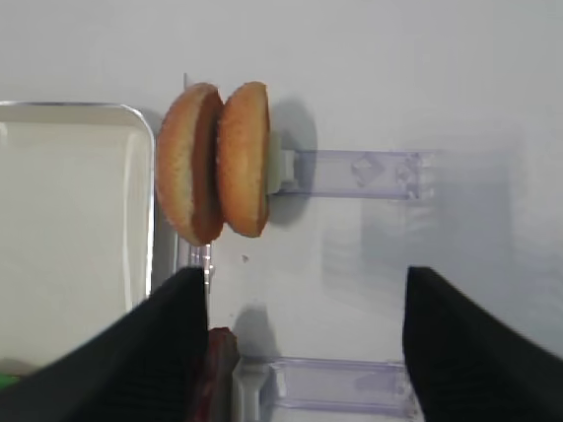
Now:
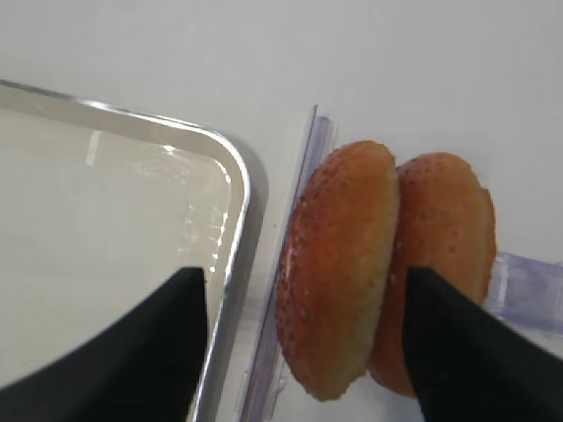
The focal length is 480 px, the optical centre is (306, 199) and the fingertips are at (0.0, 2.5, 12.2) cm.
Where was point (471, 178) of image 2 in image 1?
[257, 92]
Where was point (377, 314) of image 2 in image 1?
[189, 171]
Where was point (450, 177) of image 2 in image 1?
[243, 93]
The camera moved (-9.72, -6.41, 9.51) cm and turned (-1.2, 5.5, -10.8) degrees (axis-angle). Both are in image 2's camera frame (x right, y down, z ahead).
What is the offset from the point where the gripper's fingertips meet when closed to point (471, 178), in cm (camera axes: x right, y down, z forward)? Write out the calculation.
Same point in image 1: (257, 92)
Lens distortion: small
Corrected for the turn = (257, 92) rotated by (1.2, -5.5, 10.8) degrees = (232, 68)
Disparity in x = 232 - 471 = -239 px
Pixels from centre = 232 - 306 = -74 px
Depth = (focal length * move right - pixels from centre * move ahead) / disparity = (480 * (-9.72) - (-74) * 9.51) / (-239) = (-4665.6 - (-703.74)) / (-239) = -3961.86 / (-239) = 16.6 cm
Right of the camera = (x - centre x) * depth / focal length = (471 - 306) * 16.6 / 480 = 5.7 cm
Down from the camera = (y - centre y) * depth / focal length = (178 - 199) * 16.6 / 480 = -0.7 cm
From the fingertips = (right, down, depth) - fingertips = (5.7, -0.7, 16.6) - (0.0, 2.5, 12.2) = (5.7, -3.2, 4.4) cm
Is that point where the fingertips would close? no
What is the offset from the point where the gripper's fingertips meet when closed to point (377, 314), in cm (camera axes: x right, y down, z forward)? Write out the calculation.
Same point in image 1: (189, 171)
Lens distortion: small
Corrected for the turn = (189, 171) rotated by (1.2, -5.5, 10.8) degrees = (147, 134)
Disparity in x = 147 - 377 = -230 px
Pixels from centre = 147 - 306 = -159 px
Depth = (focal length * move right - pixels from centre * move ahead) / disparity = (480 * (-9.72) - (-159) * 9.51) / (-230) = (-4665.6 - (-1512.09)) / (-230) = -3153.51 / (-230) = 13.7 cm
Right of the camera = (x - centre x) * depth / focal length = (377 - 306) * 13.7 / 480 = 2.0 cm
Down from the camera = (y - centre y) * depth / focal length = (314 - 199) * 13.7 / 480 = 3.3 cm
From the fingertips = (right, down, depth) - fingertips = (2.0, 3.3, 13.7) - (0.0, 2.5, 12.2) = (2.0, 0.8, 1.5) cm
Is that point where the fingertips would close? maybe
